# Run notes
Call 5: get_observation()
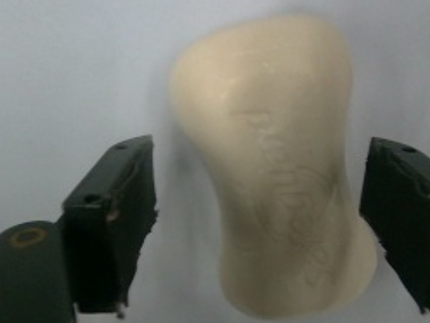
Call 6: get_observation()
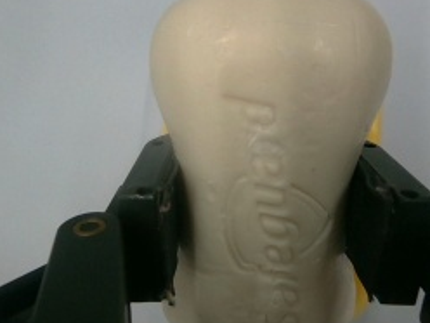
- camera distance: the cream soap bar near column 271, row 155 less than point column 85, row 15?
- Yes.
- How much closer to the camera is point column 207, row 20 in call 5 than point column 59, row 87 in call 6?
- 2.8 inches.
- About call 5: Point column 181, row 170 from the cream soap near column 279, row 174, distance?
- About 1.8 inches.
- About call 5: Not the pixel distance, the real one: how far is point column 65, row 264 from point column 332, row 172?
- About 2.9 inches.
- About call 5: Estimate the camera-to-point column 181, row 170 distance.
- About 5.4 inches.
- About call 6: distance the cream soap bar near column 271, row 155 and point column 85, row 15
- About 6.7 inches.
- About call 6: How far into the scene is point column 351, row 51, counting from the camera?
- About 2.5 inches.
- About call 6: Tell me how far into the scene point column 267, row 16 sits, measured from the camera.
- About 2.4 inches.
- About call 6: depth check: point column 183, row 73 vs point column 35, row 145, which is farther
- Point column 35, row 145.
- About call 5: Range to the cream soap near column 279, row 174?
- About 4.1 inches.
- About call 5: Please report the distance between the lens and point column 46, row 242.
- About 2.5 inches.
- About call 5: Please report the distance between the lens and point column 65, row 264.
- About 2.4 inches.
